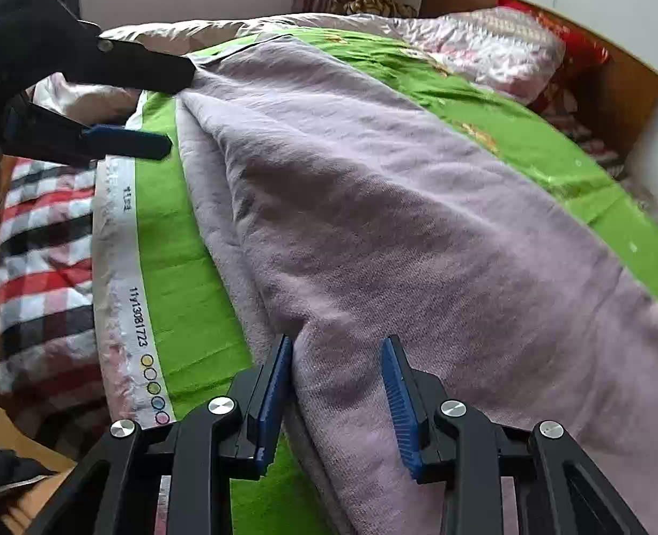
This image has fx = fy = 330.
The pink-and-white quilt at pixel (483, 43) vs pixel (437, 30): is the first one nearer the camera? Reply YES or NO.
YES

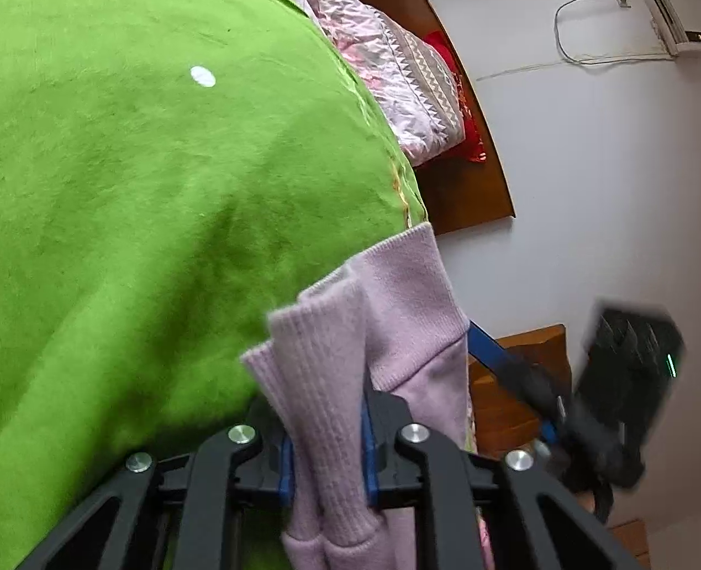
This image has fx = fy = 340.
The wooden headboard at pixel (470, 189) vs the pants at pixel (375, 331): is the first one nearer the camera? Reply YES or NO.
NO

